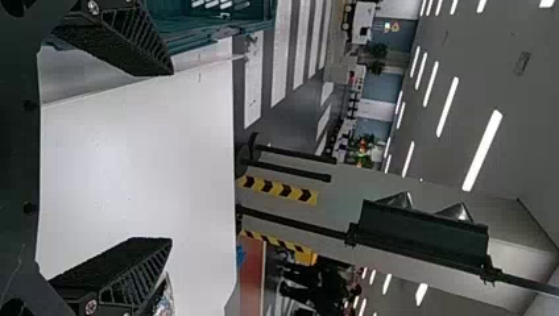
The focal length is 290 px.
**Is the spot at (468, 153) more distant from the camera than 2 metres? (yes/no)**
yes

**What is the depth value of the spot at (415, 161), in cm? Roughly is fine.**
762 centimetres

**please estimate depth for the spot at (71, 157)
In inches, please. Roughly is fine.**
13 inches

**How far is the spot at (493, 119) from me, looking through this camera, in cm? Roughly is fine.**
363 centimetres

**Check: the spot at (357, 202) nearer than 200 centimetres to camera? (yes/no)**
no

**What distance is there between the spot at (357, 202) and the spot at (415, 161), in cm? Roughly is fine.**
577 centimetres

